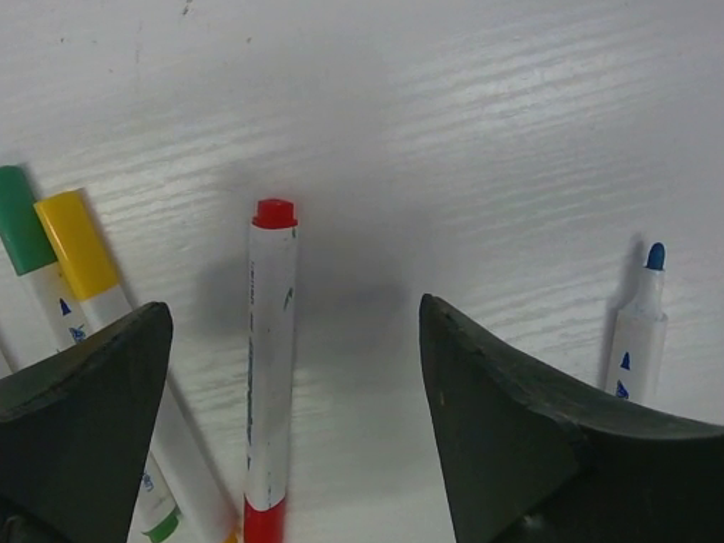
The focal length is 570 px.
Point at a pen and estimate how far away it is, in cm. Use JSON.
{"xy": [274, 230], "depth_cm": 15.4}
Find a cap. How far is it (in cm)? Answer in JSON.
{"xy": [4, 187], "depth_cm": 15.6}
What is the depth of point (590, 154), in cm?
15.3
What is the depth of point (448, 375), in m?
0.116
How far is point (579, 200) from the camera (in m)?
0.155
